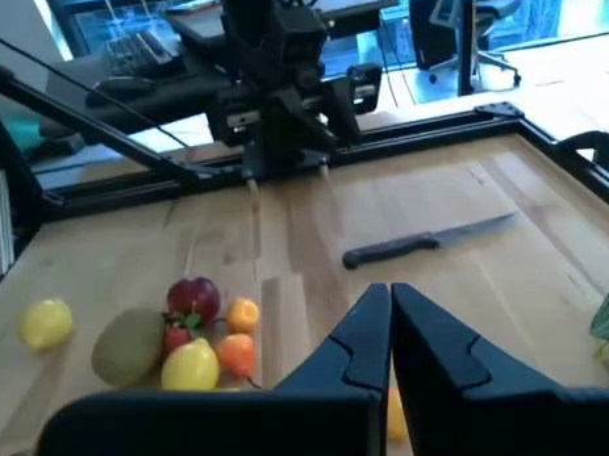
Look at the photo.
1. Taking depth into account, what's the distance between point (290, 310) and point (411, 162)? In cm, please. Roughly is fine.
31 cm.
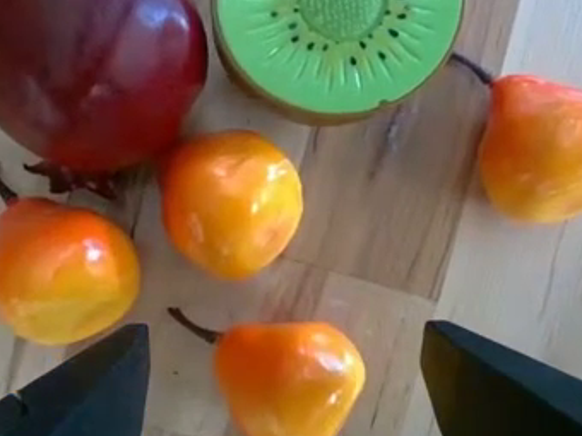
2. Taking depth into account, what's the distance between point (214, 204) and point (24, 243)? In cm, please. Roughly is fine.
4 cm.
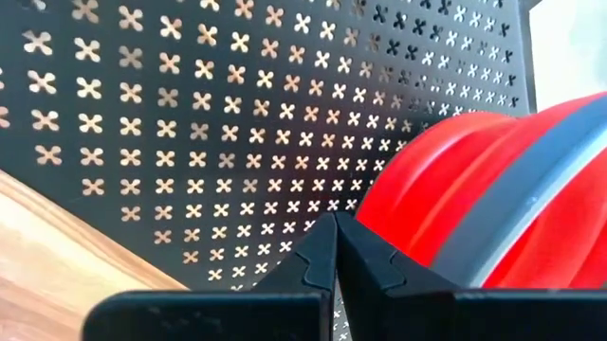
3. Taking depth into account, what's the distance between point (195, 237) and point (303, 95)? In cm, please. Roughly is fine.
17 cm.
